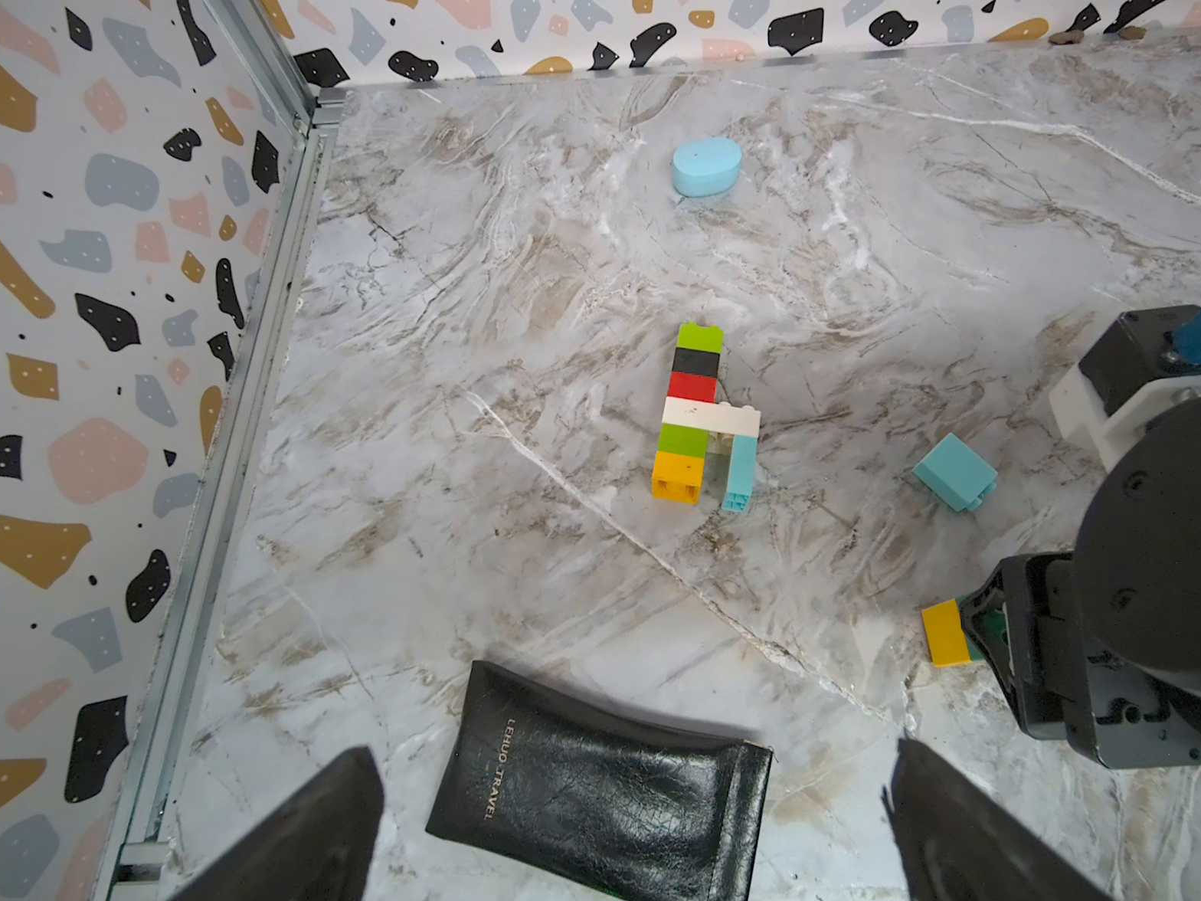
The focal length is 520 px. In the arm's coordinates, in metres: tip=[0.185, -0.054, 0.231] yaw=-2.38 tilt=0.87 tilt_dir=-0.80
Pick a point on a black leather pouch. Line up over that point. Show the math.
Black leather pouch: at (624, 802)
Where the gripper would land: (635, 730)
Offset right in the image ≈ -0.006 m
Offset up in the image ≈ -0.033 m
Image right, in the arm's axes = (cos(yaw), sin(yaw)) = (cos(-2.38), sin(-2.38)) = (-0.724, -0.690)
Image up, in the arm's axes = (-sin(yaw), cos(yaw)) = (0.690, -0.724)
Move = offset right × image right + offset up × image up = -0.006 × (-0.724, -0.690) + (-0.033) × (0.690, -0.724) = (-0.018, 0.028) m
Goal = tip + move = (0.185, -0.054) + (-0.018, 0.028) = (0.167, -0.026) m
Length of the move = √((-0.018)² + 0.028²) = 0.033 m
Lined up to begin with (within 0.02 m)? 0.033 ≥ 0.02, so no
